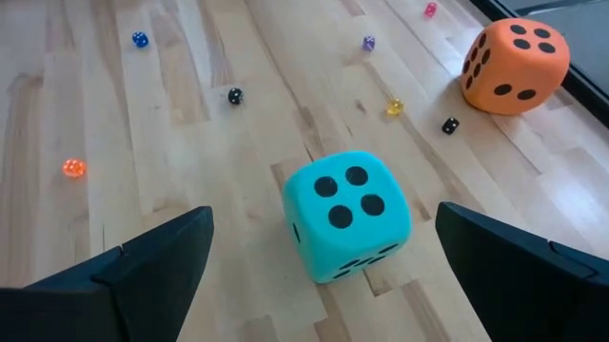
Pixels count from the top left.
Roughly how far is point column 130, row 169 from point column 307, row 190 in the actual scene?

20.3 cm

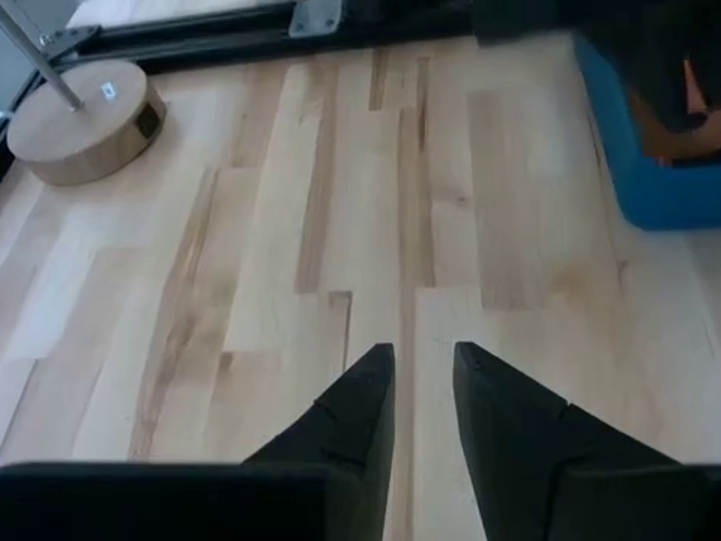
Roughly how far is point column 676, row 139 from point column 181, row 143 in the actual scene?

40.9 cm

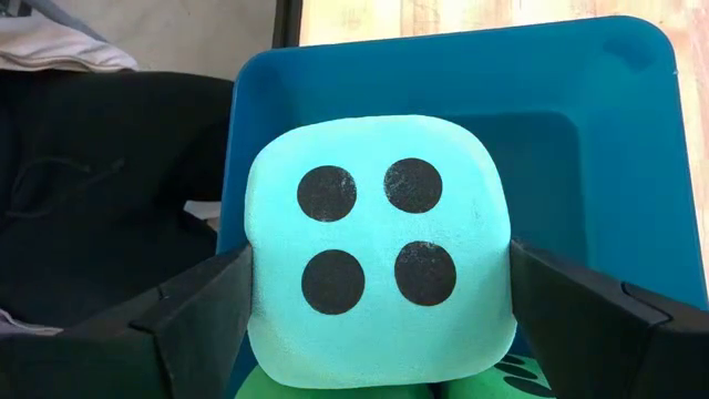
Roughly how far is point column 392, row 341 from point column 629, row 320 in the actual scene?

5.3 cm

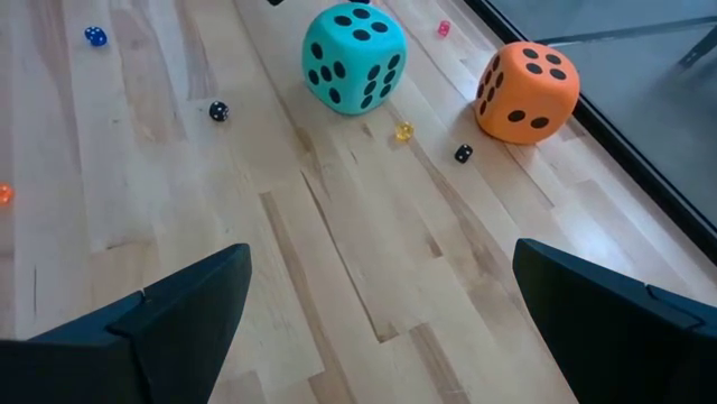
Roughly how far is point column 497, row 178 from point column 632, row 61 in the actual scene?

269.0 cm

